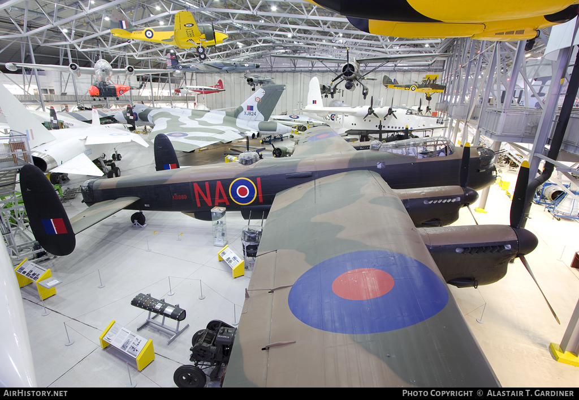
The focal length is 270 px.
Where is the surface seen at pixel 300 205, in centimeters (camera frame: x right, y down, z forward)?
(28, 14, 676)

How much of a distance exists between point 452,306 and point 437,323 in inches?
15.2

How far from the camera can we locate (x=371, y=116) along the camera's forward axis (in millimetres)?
22688

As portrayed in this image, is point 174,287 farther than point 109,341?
Yes

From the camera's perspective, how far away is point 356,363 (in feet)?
8.66

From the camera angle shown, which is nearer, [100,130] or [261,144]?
[100,130]

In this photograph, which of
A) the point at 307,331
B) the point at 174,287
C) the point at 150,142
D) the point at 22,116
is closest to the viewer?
the point at 307,331

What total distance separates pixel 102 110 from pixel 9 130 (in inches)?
706

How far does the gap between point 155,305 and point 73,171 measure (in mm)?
8685

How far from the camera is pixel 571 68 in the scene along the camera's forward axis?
869 centimetres

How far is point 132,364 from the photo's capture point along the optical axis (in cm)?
466

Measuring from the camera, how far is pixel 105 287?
21.7 ft

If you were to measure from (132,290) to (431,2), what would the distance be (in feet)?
25.2

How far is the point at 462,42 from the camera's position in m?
18.1

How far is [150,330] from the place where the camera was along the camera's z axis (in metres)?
5.43

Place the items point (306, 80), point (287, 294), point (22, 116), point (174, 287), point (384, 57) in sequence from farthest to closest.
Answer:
point (306, 80) > point (384, 57) > point (22, 116) > point (174, 287) > point (287, 294)

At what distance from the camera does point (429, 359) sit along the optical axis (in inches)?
103

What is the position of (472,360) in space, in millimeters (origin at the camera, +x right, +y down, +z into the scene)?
(1785, 1554, 2604)

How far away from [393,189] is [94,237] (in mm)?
9855

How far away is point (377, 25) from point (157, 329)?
7025 millimetres

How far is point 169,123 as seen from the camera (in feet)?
62.3

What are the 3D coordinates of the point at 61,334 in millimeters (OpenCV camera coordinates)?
(-4523, 2662, 5305)

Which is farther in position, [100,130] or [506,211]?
[100,130]
